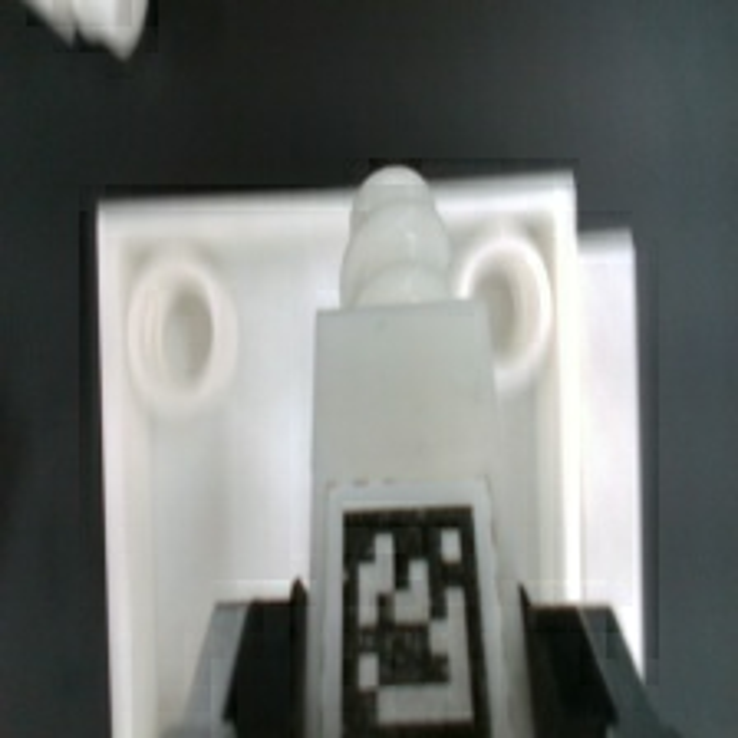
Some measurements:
- camera-to-tabletop at (693, 495) distance: 21.7 centimetres.
- pixel (584, 228) depth estimate: 21.5 centimetres.
